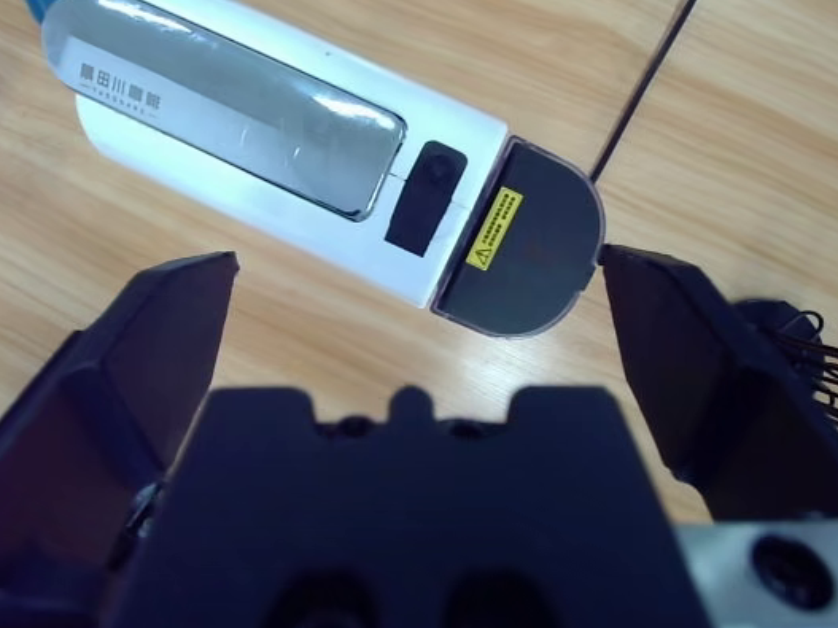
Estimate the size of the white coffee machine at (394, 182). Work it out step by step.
Real span ≈ 28.9 cm
Opposite edges: (46, 13), (588, 276)
Span in the image = √((588 - 46)² + (276 - 13)²) = 602 px
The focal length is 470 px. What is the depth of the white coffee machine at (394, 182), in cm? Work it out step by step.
Depth = focal length × real span / span in the image = 470 × 28.9 / 602 = 22.6 cm
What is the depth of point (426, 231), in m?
0.20
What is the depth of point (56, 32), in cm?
20.9
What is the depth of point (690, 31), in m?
0.40
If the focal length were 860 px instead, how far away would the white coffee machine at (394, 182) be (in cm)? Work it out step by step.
Depth = focal length × real span / span in the image = 860 × 28.9 / 602 = 41.3 cm
